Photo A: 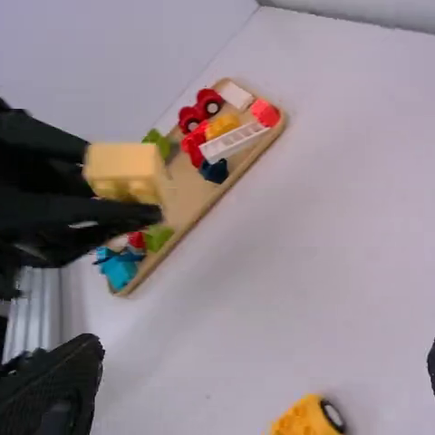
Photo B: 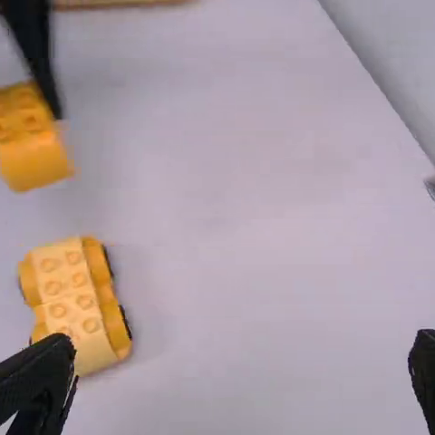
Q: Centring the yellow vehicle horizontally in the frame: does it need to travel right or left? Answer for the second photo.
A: right
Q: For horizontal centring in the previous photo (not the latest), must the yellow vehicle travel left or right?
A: left
